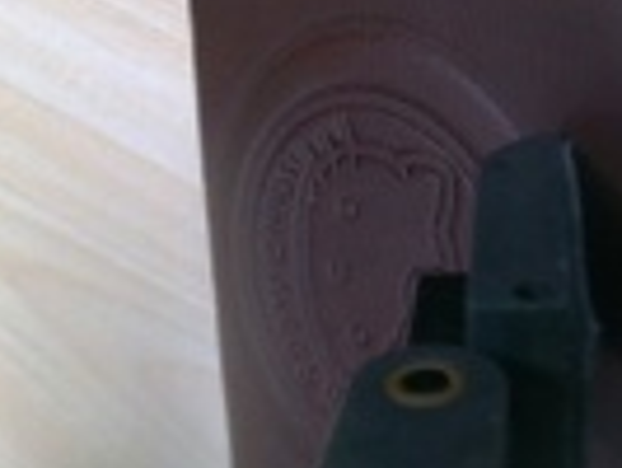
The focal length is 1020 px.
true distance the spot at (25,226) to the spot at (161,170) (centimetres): 4
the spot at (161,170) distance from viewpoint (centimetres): 20
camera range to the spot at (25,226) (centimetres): 22
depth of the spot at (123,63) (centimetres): 20
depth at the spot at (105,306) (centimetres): 21
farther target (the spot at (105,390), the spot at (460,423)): spot at (105,390)
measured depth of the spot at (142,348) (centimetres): 21
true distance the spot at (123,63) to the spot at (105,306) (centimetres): 5
